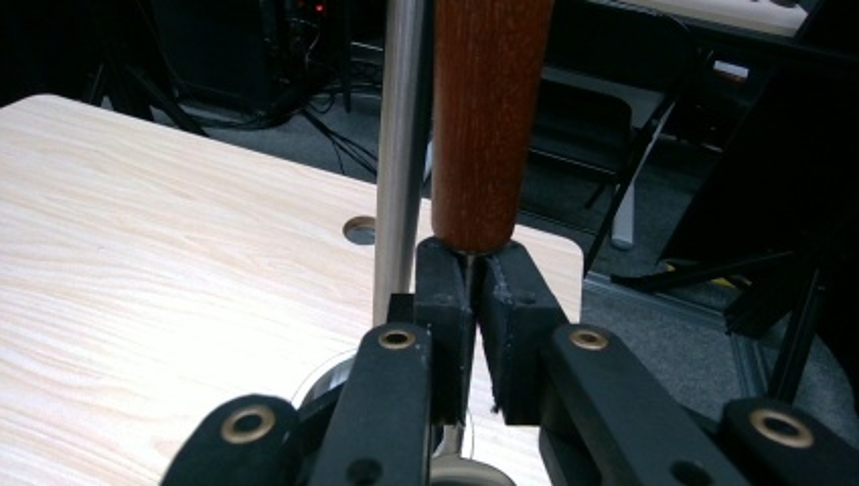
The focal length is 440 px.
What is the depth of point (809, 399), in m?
1.19
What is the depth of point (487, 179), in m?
0.09
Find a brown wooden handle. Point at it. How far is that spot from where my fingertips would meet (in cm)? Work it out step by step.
Where the fingertips would meet: pixel (463, 276), depth ≈ 11.2 cm
Brown wooden handle: pixel (491, 31), depth ≈ 7.2 cm
Forward = object depth - fingertip depth = 7.2 - 11.2 = -4.0 cm
Right of the fingertips ≈ 0.1 cm
Down from the fingertips ≈ -4.3 cm
Distance = √(forward² + right² + down²) = √((-4.0)² + 0.1² + (-4.3)²) = 5.9 cm
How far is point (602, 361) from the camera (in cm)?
6.7
